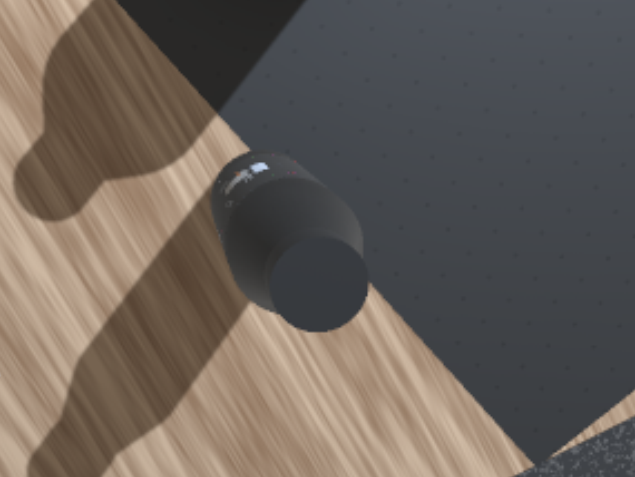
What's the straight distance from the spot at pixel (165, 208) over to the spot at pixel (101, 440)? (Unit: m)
0.122 m.

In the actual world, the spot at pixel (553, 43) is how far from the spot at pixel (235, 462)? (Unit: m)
0.249 m.

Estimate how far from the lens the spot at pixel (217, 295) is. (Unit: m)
0.394 m.

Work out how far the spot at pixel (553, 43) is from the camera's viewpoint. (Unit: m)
0.397 m.

